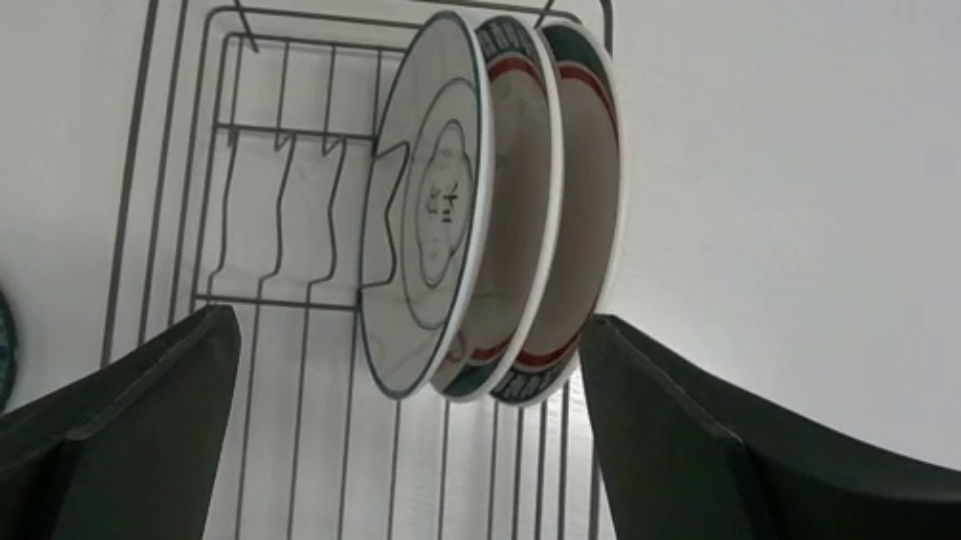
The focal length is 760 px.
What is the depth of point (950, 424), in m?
0.509
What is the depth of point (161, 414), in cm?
10.5
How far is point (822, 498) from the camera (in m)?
0.063
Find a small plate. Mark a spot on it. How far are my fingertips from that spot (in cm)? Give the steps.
Where the fingertips would meet: at (403, 329), depth: about 14.9 cm
Small plate: at (431, 171), depth: about 39.8 cm
Ahead = object depth - fingertip depth = 39.8 - 14.9 = 24.9 cm
Right of the fingertips: about 1.0 cm
Down from the fingertips: about -4.7 cm
Distance = sqrt(ahead^2 + right^2 + down^2) = sqrt(24.9^2 + 1.0^2 + (-4.7)^2) = 25.4 cm
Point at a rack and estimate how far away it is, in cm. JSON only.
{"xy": [385, 535], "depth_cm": 47.0}
